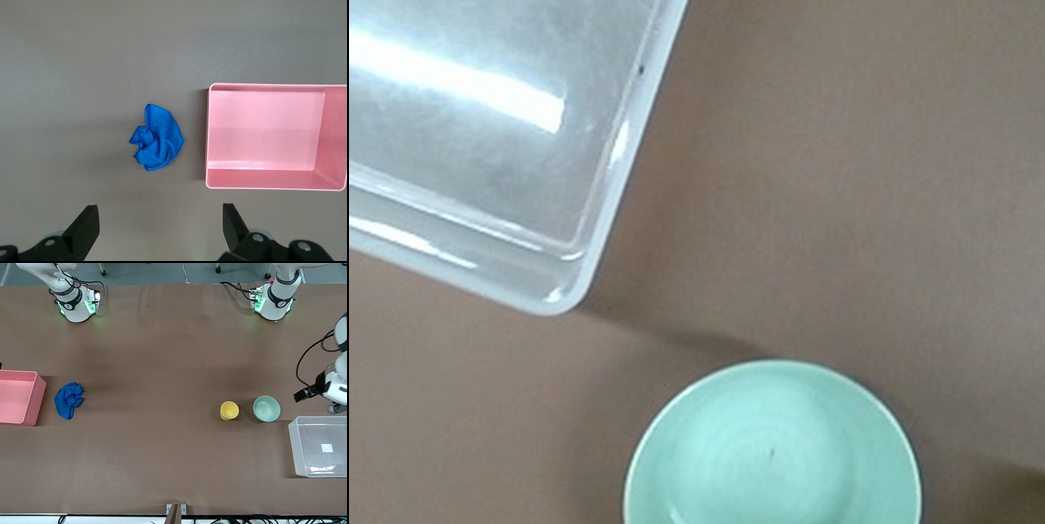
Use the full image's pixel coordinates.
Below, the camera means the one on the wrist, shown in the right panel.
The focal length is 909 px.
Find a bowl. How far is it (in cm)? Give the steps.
Position in the image: (773, 501)
Edge pixels: (623, 505), (921, 505)
Size in the image = 921 - 623 = 298 px
Real size: about 12.4 cm
Distance from the camera = focal length * real size / size in the image = 909 * 12.4 / 298 = 37.8 cm
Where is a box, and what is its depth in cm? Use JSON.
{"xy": [663, 41], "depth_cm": 34.2}
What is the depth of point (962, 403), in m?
0.399
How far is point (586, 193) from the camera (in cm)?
38.4
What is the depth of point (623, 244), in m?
0.387
